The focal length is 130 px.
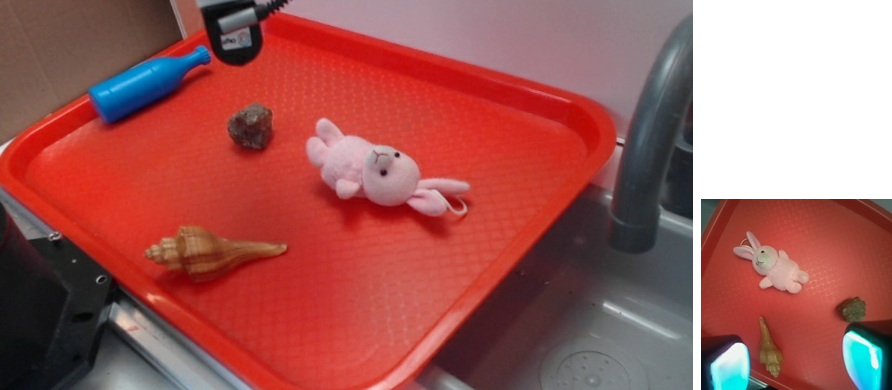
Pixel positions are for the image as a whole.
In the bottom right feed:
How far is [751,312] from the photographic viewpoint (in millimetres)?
190

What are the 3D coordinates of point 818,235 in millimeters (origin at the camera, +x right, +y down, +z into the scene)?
(31, -85, 187)

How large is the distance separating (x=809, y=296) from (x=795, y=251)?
6.7 centimetres

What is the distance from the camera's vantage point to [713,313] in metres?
0.19

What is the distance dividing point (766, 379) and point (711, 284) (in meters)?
0.16

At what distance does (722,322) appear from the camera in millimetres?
191

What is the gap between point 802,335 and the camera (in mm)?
191

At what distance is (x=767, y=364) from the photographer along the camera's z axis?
6.77 inches

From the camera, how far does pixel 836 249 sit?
18.7 centimetres

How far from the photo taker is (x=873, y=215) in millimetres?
179

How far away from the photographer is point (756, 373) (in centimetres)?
18.2

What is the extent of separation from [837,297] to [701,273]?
202 mm

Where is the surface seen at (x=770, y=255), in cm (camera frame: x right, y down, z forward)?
(-3.1, -4.6, 15.5)

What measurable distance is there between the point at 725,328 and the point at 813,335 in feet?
0.43
